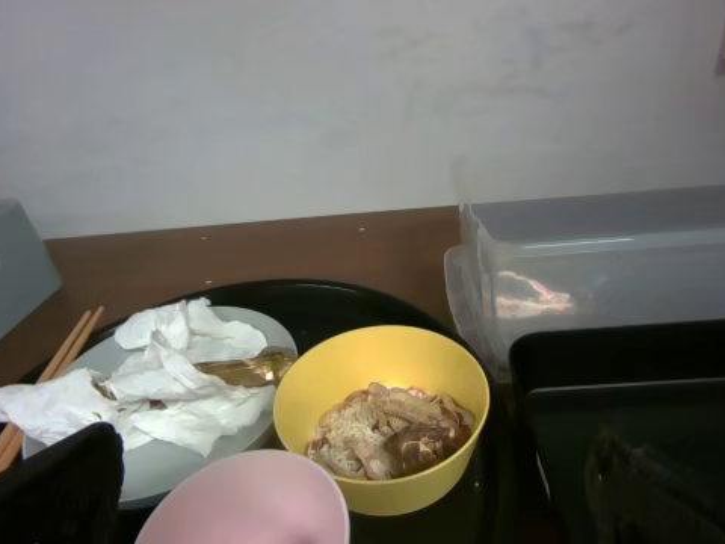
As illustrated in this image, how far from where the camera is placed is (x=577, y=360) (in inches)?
12.45

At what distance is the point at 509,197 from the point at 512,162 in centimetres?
4.4

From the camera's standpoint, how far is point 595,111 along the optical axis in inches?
21.89

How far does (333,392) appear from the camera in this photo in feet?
1.053

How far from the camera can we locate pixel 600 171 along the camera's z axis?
591 mm

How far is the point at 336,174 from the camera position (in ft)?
1.994

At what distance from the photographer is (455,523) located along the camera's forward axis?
0.825ft

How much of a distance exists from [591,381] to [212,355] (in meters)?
0.272

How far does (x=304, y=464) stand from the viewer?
0.627ft

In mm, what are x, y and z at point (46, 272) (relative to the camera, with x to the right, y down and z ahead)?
(-345, 1, 524)

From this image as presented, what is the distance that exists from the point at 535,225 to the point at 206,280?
342mm

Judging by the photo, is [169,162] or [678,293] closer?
[678,293]

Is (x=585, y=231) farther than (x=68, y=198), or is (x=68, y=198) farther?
(x=68, y=198)

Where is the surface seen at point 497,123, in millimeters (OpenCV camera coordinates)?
(156, -172, 567)

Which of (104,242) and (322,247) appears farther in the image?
(104,242)

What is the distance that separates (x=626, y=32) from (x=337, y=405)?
488mm

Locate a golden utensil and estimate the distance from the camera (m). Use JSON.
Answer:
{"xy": [243, 367], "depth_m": 0.319}

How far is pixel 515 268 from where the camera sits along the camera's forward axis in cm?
29.4
